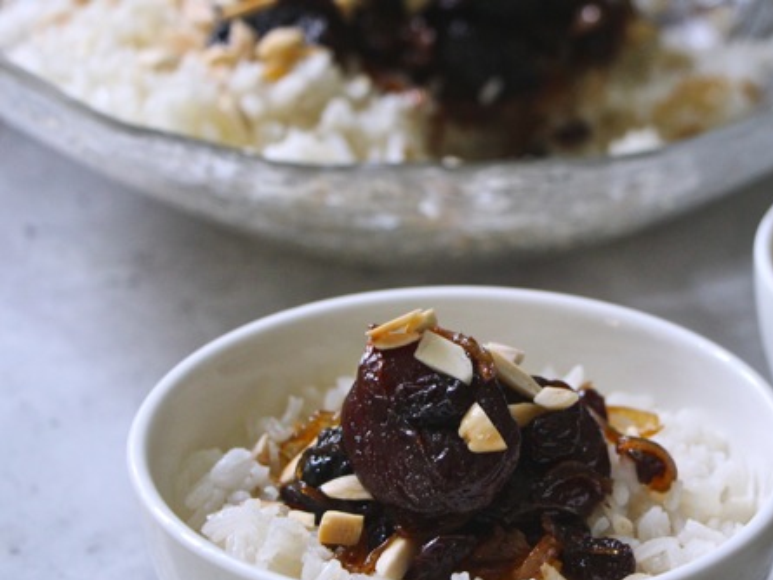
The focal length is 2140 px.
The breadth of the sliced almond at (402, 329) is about 0.2 inches.
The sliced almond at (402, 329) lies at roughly 15.0 inches from the camera.
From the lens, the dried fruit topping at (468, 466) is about 14.6 inches away.
